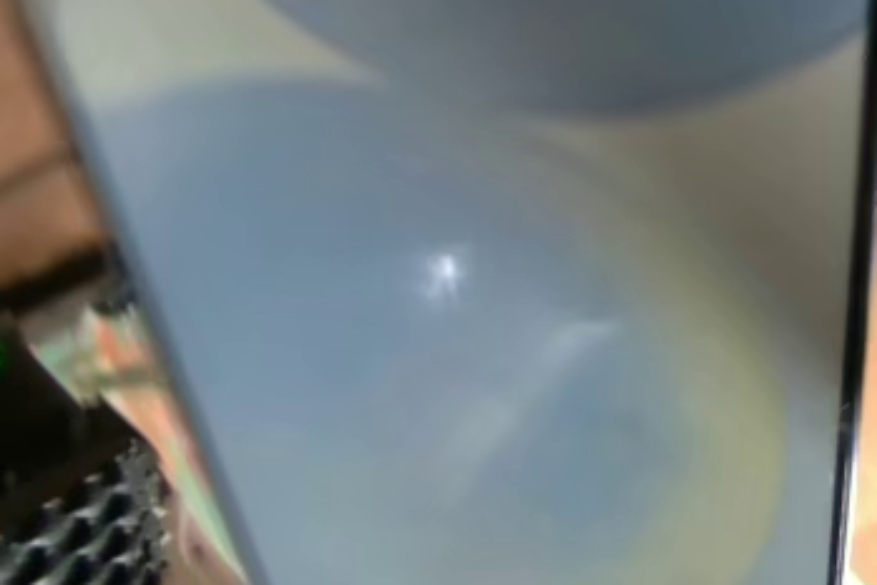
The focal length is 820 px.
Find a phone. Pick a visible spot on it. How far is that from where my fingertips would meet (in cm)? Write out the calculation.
Where the fingertips would meet: at (541, 481), depth ≈ 9.5 cm
Phone: at (478, 111), depth ≈ 7.4 cm
Ahead = object depth - fingertip depth = 7.4 - 9.5 = -2.1 cm
Right of the fingertips ≈ -0.6 cm
Down from the fingertips ≈ -4.1 cm
Distance = √(ahead² + right² + down²) = √((-2.1)² + (-0.6)² + (-4.1)²) = 4.6 cm
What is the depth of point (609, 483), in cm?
9.5
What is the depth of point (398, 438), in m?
0.093
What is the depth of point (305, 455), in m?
0.095
